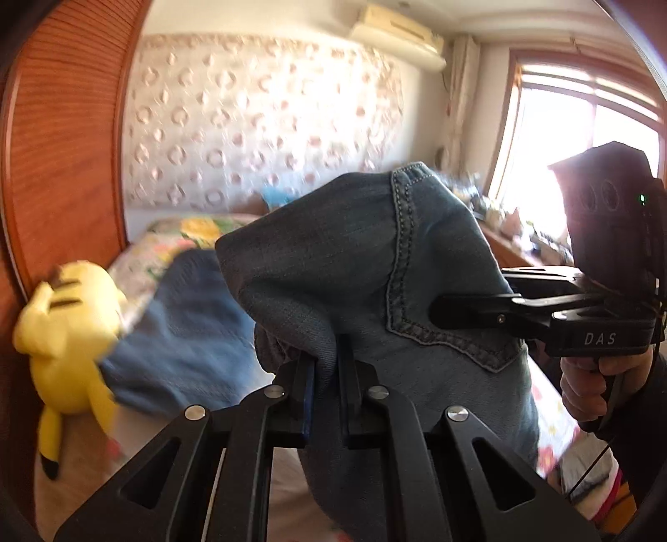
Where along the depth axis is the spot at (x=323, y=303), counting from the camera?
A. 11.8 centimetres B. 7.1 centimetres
A
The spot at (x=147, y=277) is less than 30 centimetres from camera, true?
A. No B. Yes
A
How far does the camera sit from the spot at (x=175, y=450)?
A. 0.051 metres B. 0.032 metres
A
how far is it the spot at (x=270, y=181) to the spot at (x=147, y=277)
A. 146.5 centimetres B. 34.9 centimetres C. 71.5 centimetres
A
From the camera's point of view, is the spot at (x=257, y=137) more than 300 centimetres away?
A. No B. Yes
A
